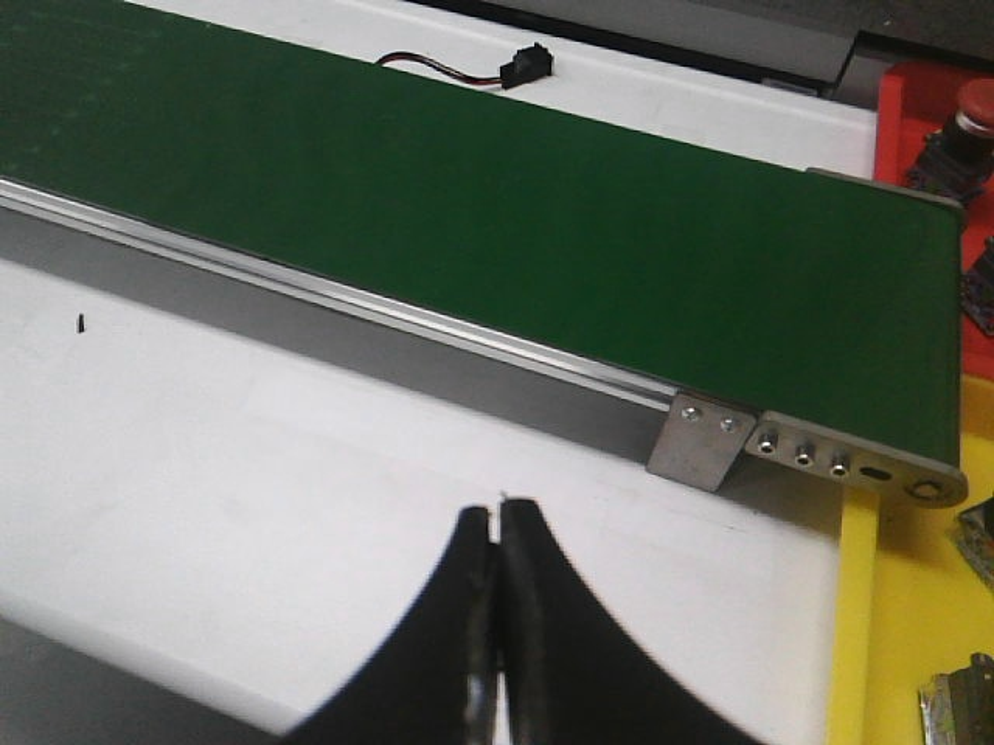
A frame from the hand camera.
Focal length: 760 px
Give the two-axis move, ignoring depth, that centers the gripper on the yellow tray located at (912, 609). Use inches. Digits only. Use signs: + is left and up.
[-6.9, -5.8]
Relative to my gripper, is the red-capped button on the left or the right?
right
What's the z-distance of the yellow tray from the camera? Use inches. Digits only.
13.0
